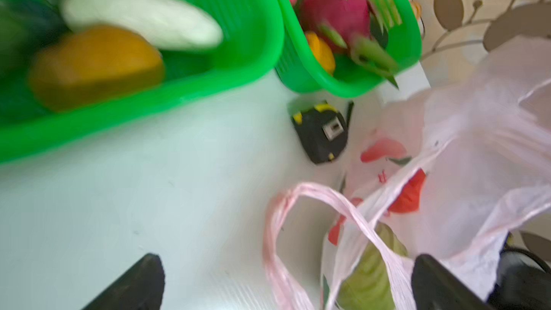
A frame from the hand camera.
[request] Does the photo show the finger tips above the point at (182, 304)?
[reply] yes
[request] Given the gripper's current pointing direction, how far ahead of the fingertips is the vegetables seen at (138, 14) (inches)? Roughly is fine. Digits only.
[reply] 7
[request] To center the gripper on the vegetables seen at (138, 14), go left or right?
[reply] left
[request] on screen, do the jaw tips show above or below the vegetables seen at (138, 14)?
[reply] below
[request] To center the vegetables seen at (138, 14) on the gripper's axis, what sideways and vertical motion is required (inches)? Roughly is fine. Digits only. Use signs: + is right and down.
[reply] (-5, -3)
